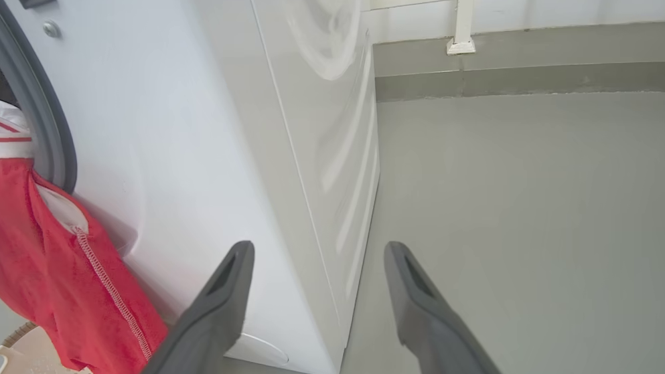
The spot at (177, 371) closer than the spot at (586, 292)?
Yes.
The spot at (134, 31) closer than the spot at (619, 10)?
Yes.
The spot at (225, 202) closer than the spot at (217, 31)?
No.
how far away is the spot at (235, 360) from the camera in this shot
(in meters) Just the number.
0.434
